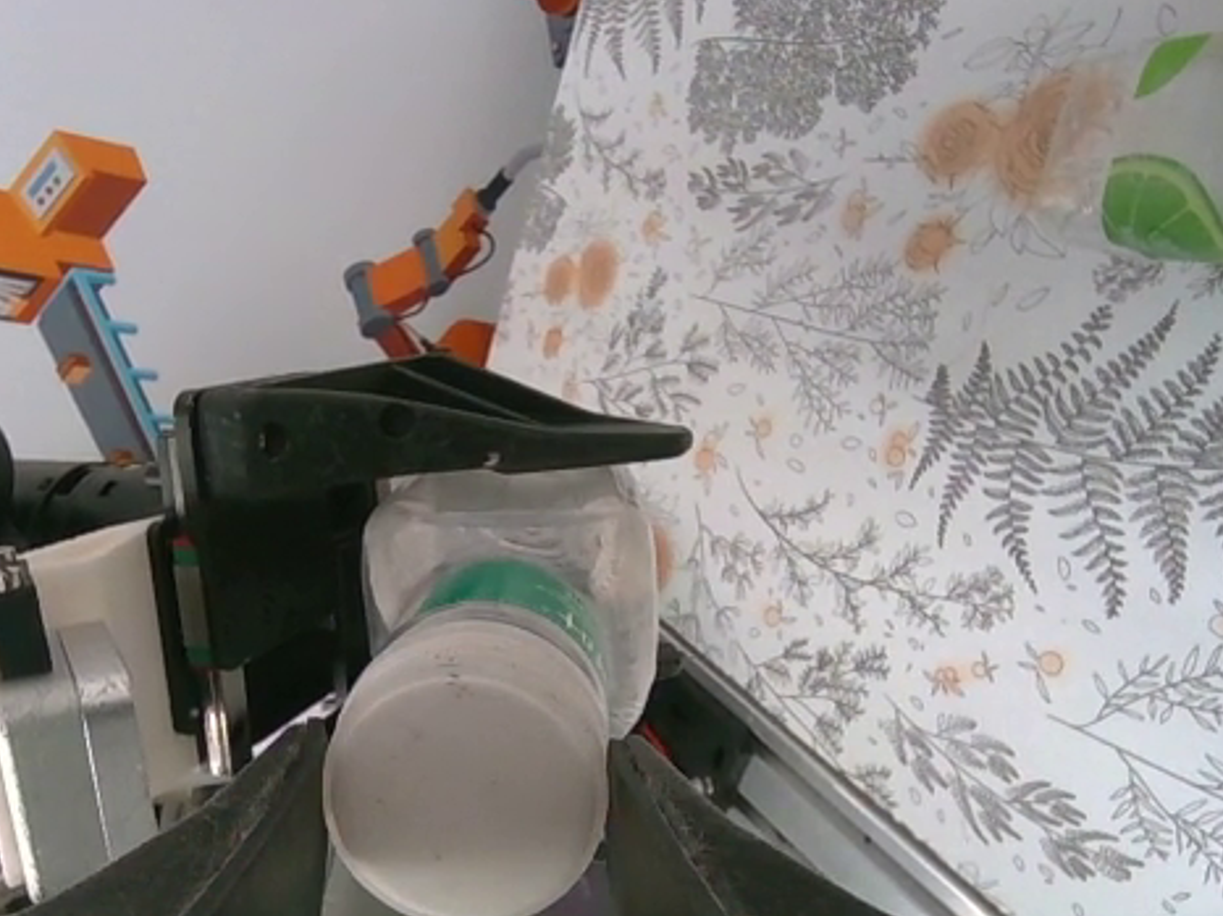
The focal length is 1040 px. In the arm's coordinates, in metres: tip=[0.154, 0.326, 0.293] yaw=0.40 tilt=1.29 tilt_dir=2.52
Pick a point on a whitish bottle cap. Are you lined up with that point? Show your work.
Whitish bottle cap: at (457, 801)
Where the gripper would land, going straight down: (470, 747)
Offset right in the picture ≈ 0.008 m
Offset up in the picture ≈ -0.007 m
Picture right, in the arm's axes = (cos(yaw), sin(yaw)) = (cos(0.40), sin(0.40)) = (0.921, 0.389)
Picture up, in the arm's axes = (-sin(yaw), cos(yaw)) = (-0.389, 0.921)
Move = offset right × picture right + offset up × picture up = 0.008 × (0.921, 0.389) + (-0.007) × (-0.389, 0.921) = (0.010, -0.003) m
New position = tip + move = (0.154, 0.326) + (0.010, -0.003) = (0.164, 0.323) m
Length of the move = √(0.010² + (-0.003)²) = 0.010 m
Lined up (within 0.02 m)? 0.010 < 0.02, so yes
